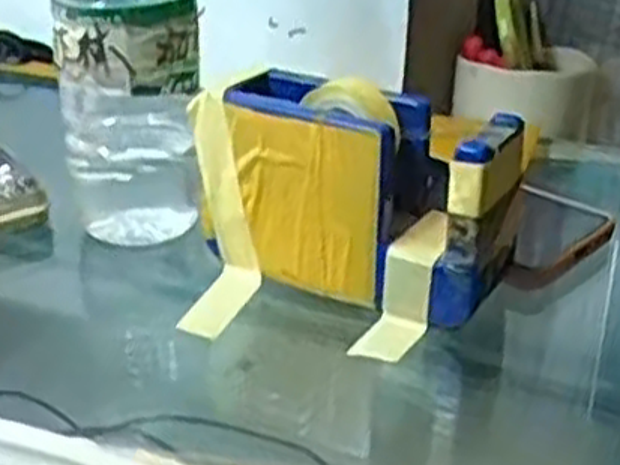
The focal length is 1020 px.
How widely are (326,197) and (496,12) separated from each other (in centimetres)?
27.4

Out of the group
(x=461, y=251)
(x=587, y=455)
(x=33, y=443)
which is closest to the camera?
(x=33, y=443)

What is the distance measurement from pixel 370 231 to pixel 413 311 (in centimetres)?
3.8

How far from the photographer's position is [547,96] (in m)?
0.645

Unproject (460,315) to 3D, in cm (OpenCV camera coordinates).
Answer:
(6.1, 3.4, 41.3)

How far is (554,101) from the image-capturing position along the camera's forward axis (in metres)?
0.649

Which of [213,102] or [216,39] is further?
[216,39]

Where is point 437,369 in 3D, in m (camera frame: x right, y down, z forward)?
(0.054, 0.058, 0.427)

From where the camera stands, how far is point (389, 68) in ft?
2.076

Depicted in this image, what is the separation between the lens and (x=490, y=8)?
0.637 meters

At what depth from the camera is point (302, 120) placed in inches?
16.43

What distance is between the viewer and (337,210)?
0.420 m

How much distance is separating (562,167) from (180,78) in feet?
0.838

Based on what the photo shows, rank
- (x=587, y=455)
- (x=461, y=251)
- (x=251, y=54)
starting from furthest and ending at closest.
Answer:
(x=251, y=54) > (x=587, y=455) > (x=461, y=251)

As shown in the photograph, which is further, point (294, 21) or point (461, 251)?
point (294, 21)

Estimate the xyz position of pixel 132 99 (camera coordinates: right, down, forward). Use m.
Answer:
(-0.079, -0.059, 0.453)

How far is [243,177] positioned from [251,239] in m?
0.028

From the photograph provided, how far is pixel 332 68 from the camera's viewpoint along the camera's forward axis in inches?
25.23

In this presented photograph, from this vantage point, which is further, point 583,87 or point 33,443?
point 583,87

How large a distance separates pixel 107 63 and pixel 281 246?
110 mm

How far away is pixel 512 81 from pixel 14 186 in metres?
0.305

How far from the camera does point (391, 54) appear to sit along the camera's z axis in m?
0.631

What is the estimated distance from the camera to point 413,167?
1.406 feet
